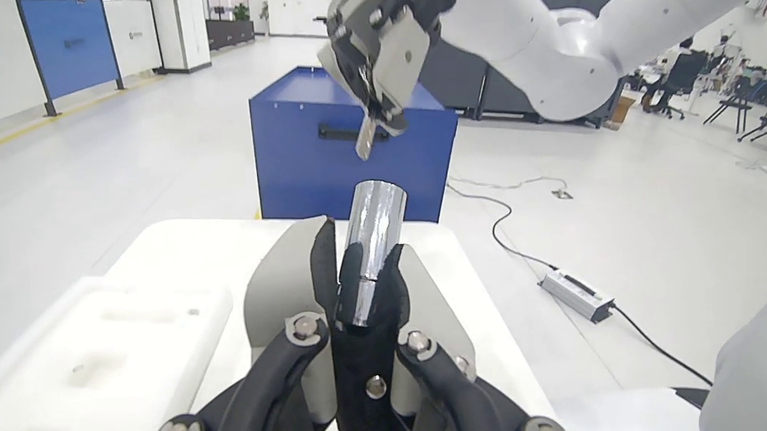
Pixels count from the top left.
To grasp the shiny chrome cylinder, what opening width is needed, in mm?

I'd put it at 14 millimetres.

depth of the shiny chrome cylinder
Answer in mm.

It's about 120 millimetres away.

longest dimension the shiny chrome cylinder
Answer in mm.

I'd put the shiny chrome cylinder at 49 millimetres.

